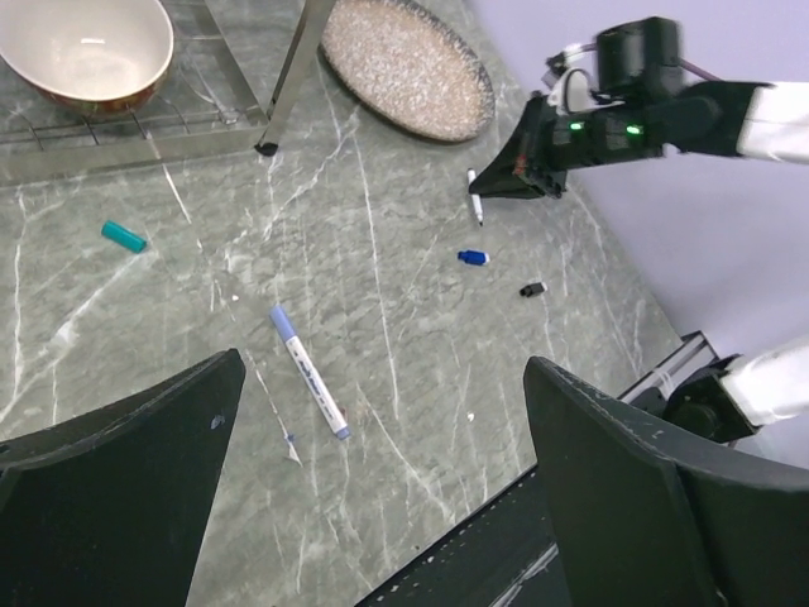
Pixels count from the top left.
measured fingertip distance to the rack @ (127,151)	0.358 m.
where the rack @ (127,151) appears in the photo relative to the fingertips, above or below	Above.
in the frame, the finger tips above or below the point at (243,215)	Below.
